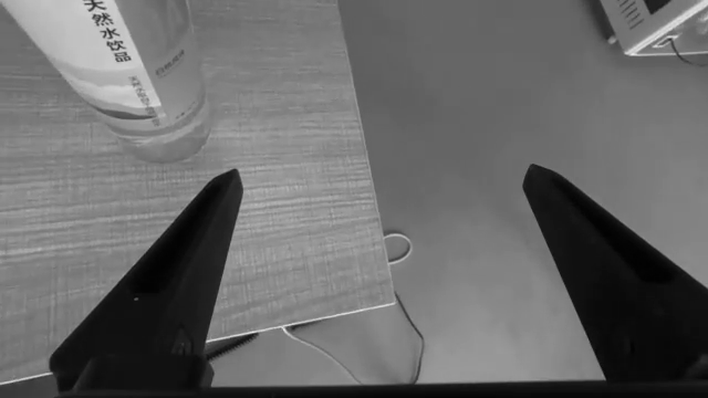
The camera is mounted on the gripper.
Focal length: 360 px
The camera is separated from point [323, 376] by 1.03 metres.
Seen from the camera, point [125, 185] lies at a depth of 0.24 metres.
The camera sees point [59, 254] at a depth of 0.22 metres.
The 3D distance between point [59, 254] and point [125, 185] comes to 0.06 metres.
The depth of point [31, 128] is 0.23 metres.
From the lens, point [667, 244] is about 1.40 metres away.
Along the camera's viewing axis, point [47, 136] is 0.23 metres out.
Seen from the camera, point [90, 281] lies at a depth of 0.22 metres.
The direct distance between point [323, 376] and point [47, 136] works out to 0.98 metres.
